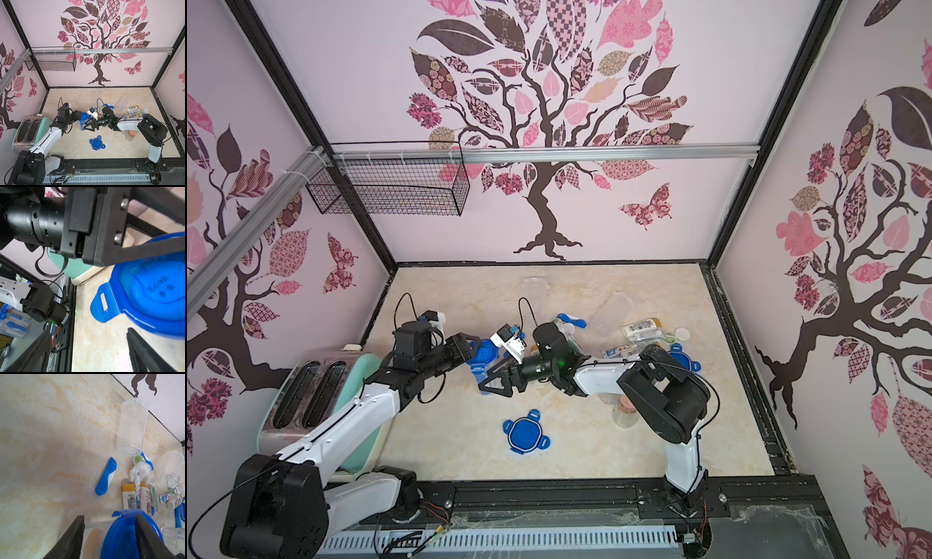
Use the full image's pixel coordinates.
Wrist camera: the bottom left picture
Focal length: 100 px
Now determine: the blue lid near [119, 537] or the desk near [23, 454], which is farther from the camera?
desk
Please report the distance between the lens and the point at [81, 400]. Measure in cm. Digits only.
26.2
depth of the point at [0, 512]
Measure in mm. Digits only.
163
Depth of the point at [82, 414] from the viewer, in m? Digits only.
0.257
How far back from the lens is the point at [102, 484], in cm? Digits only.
24.2
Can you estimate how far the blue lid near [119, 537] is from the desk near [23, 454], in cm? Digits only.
18.2
